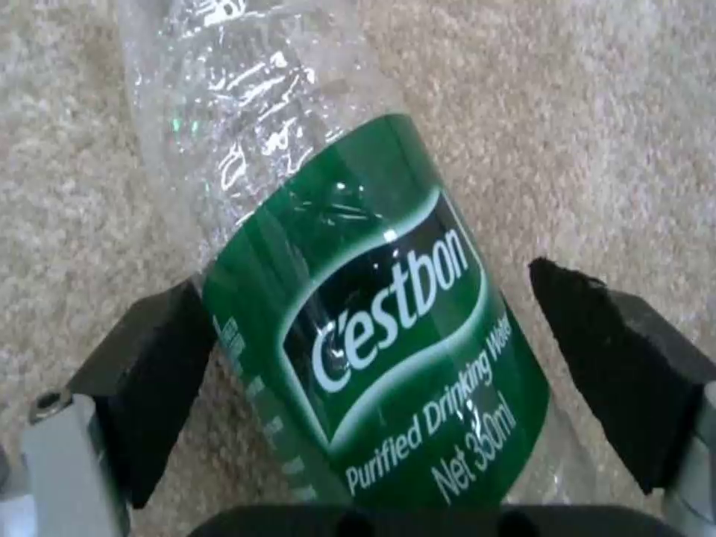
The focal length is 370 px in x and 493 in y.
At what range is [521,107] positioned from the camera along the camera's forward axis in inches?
5.15

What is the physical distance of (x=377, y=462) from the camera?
0.067 meters

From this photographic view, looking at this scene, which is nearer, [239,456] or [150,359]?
[150,359]

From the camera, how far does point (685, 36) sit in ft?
0.497

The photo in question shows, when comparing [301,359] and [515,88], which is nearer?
[301,359]

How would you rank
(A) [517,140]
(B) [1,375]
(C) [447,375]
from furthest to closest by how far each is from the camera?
1. (A) [517,140]
2. (B) [1,375]
3. (C) [447,375]

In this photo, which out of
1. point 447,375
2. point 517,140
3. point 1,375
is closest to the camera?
point 447,375

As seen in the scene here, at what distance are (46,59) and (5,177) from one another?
0.026m

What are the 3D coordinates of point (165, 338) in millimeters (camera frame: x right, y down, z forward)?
(-43, 12, 81)

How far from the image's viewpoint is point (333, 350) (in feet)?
0.224

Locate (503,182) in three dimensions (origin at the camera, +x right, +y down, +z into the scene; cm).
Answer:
(5.1, -2.3, 12.7)

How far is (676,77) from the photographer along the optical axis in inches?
5.86

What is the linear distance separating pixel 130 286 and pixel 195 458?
0.039 m

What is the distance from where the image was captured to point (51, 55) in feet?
0.320

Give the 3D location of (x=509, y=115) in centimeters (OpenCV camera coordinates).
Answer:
(5.4, -4.1, 12.9)

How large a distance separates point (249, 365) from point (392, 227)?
1.46 inches

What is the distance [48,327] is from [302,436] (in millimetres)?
73

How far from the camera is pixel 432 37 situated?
12.5 centimetres

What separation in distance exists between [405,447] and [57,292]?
3.66 inches

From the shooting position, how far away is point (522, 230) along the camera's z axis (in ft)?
0.417

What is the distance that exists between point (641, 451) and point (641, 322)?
0.072ft

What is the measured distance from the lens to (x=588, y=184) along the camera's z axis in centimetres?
13.5
